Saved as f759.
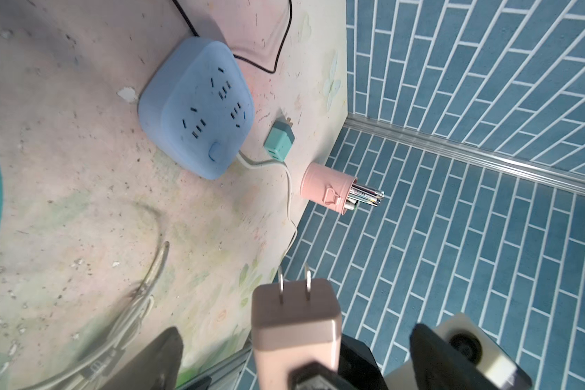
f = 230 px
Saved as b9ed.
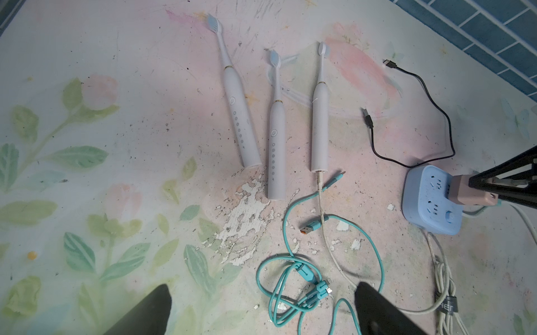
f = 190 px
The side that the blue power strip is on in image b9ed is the right.
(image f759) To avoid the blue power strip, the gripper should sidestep right.
